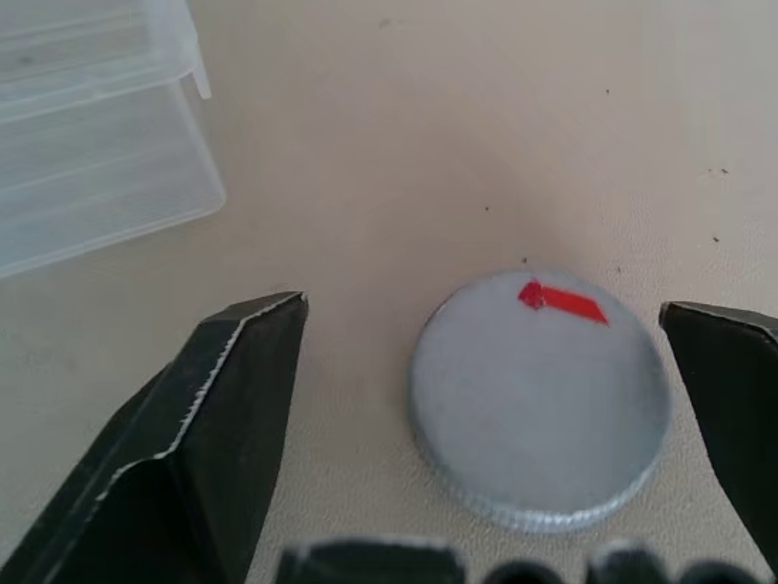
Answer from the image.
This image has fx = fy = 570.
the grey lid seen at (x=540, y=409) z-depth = 9.6 cm
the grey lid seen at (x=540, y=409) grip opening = 4.5 cm
